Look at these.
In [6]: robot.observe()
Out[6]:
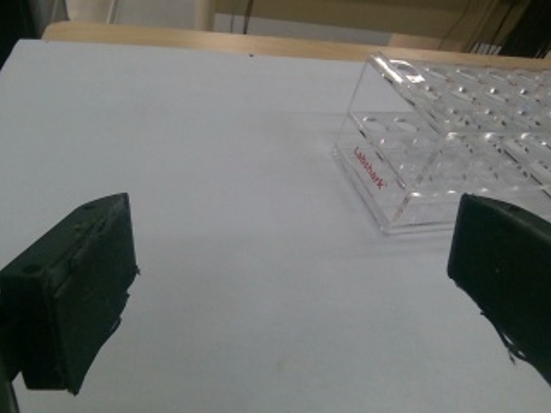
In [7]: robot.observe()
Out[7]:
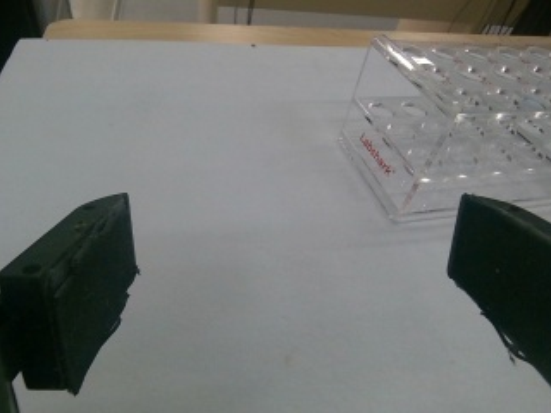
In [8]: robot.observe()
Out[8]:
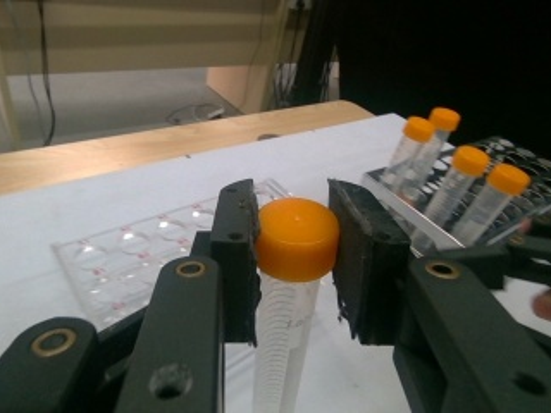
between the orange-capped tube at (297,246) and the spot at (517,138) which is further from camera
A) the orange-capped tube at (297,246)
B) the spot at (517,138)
B)
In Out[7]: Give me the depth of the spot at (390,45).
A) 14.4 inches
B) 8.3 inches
B)
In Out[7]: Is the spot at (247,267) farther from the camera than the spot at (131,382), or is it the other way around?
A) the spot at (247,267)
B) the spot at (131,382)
A)
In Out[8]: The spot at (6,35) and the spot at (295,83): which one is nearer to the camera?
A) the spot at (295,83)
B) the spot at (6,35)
B)
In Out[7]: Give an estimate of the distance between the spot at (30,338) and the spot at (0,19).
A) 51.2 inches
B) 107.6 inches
A)
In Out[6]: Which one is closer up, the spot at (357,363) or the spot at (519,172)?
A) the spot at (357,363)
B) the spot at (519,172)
A)
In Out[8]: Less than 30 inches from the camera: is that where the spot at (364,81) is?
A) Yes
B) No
B)
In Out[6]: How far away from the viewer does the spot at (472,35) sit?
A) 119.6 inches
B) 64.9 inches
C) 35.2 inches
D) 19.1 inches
B)
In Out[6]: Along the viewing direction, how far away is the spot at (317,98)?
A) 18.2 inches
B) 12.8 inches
B)
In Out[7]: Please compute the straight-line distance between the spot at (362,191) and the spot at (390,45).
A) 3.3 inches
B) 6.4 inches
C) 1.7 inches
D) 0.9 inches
A)
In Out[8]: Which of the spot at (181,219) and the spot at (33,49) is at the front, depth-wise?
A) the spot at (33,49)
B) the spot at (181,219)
B)
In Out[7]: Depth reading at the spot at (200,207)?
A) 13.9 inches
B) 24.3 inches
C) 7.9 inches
C)
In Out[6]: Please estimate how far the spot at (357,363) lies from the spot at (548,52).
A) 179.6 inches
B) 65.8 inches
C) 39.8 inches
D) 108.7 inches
B)
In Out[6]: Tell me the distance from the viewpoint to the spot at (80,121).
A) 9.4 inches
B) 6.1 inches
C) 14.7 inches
A)
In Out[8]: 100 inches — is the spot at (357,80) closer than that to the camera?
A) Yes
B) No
A)
